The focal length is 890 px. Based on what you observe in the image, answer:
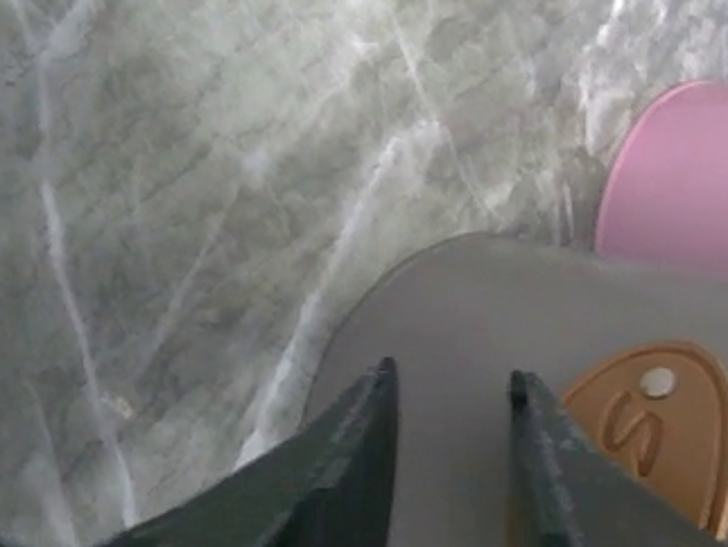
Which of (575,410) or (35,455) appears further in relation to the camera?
(35,455)

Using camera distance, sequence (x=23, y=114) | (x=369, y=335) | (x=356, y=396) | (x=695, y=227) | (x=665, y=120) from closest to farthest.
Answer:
(x=356, y=396), (x=23, y=114), (x=369, y=335), (x=695, y=227), (x=665, y=120)

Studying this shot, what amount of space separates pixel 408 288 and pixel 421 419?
1.46 inches

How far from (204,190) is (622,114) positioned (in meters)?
0.132

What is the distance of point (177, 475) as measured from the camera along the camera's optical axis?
0.613 ft

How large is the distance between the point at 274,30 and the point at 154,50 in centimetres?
2.6

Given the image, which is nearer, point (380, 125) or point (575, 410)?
point (575, 410)

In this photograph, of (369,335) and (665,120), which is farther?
(665,120)

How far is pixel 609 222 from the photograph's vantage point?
25.1cm

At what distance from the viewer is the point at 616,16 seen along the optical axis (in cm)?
24.6

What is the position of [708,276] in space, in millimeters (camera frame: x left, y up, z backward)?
(-65, -1, -160)

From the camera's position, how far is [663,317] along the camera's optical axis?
149 millimetres

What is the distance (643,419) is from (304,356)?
3.45 inches

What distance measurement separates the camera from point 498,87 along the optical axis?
224 millimetres

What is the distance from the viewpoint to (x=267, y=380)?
196 mm

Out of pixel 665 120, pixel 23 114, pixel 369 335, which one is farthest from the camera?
pixel 665 120

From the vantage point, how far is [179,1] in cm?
17.4

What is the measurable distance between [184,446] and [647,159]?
0.489 ft

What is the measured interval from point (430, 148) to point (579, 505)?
0.138 metres

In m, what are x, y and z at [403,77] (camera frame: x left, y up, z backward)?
(-0.010, 0.045, -0.206)

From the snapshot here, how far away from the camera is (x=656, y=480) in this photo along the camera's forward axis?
12.6 centimetres

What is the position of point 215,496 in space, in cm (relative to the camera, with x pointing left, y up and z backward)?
(1.5, -2.3, -9.4)

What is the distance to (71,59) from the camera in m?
0.164
